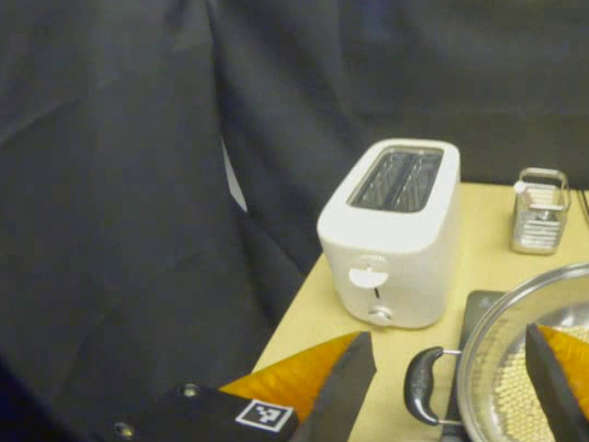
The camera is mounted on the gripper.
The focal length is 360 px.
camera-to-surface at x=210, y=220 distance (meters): 0.731
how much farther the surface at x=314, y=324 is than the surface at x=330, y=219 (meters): 0.098
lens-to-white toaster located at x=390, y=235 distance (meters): 0.309
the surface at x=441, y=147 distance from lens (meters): 0.419
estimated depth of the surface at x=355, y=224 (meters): 0.332
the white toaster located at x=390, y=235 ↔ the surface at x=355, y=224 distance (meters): 0.038
